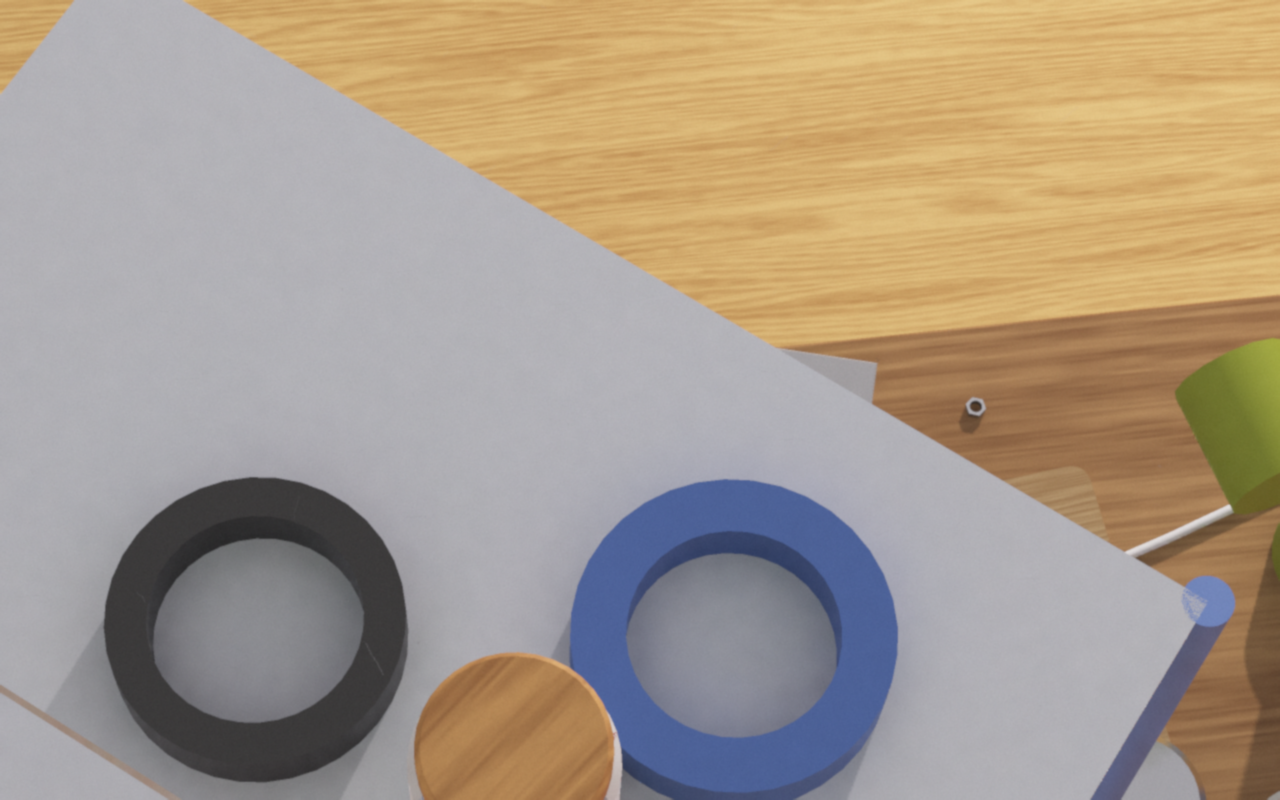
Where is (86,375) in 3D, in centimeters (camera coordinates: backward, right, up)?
(-126.5, -20.3, 0.9)

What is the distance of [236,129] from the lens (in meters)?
1.304

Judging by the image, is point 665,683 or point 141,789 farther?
point 141,789

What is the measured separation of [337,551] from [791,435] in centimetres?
17.3

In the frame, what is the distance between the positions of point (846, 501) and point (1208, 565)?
2.098ft

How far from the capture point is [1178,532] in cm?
185.0

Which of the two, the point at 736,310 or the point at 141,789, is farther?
the point at 736,310

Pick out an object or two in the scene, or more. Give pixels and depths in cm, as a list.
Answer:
- nut (977,402): 187.8 cm

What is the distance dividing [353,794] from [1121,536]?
0.741 m

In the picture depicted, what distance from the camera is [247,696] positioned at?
1222 millimetres

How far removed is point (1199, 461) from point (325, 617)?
76.3 cm

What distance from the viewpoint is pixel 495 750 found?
110.9 cm

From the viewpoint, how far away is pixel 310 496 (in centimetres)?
122.5

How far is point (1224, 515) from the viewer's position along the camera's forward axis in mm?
1855

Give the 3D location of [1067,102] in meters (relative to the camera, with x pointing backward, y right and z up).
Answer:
(-2.784, 0.345, 0.240)

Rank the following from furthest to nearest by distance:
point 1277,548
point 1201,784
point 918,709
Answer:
point 1277,548 → point 1201,784 → point 918,709

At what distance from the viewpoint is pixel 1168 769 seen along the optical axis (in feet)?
5.550

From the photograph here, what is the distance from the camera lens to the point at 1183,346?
1.897m
